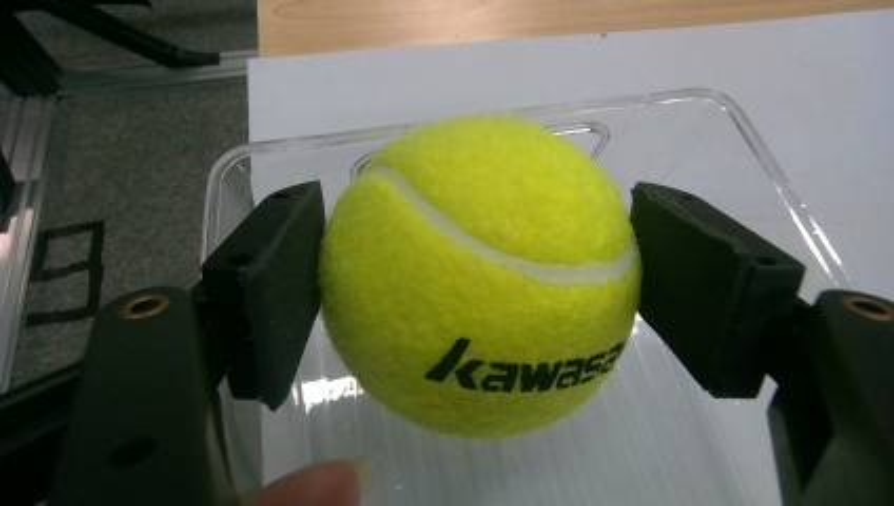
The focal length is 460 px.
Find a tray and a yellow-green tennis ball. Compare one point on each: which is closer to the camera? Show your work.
Tray: at (658, 445), depth ~ 16.8 cm
Yellow-green tennis ball: at (479, 262), depth ~ 6.5 cm
Compare the depths: 6.5 < 16.8
Closer to the camera: yellow-green tennis ball
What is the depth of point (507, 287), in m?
0.07
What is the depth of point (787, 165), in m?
0.23
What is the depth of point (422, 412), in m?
0.08
